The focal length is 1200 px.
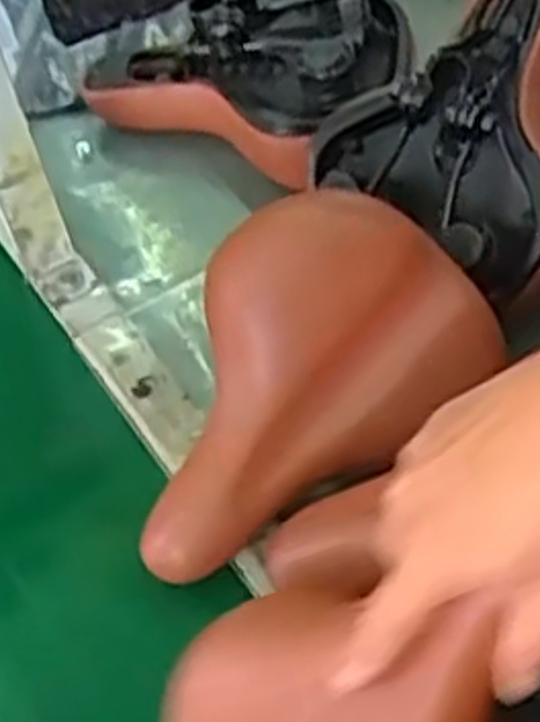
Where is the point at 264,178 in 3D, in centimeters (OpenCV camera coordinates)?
(-0.3, -14.3, 99.0)

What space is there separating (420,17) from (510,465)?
2.243 ft

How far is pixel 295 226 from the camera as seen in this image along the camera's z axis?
696mm

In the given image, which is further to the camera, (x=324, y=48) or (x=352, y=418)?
(x=324, y=48)

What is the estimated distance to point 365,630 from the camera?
19.40 inches

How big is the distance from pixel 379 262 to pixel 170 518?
0.638 ft

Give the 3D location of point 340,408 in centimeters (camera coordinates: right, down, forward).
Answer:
(4.1, 2.8, 70.4)

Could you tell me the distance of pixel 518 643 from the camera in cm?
48.9

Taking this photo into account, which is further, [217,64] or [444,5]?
[444,5]

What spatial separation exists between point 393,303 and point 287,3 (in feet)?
1.099

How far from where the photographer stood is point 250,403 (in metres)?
0.695

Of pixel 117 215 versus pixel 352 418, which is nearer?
pixel 352 418

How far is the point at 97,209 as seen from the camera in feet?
3.067

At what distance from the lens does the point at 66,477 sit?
3.623 feet

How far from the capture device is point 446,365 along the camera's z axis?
2.352ft

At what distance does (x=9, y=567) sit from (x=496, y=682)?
0.647 m

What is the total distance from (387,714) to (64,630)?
596mm

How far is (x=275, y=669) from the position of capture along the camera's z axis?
1.831 feet

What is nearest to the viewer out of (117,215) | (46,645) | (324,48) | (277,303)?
(277,303)

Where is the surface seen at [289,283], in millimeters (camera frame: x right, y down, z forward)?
(11, -43, 687)

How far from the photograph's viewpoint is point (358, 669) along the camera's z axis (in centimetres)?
50.5

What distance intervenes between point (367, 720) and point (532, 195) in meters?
0.374

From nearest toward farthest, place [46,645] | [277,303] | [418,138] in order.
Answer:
[277,303] < [418,138] < [46,645]
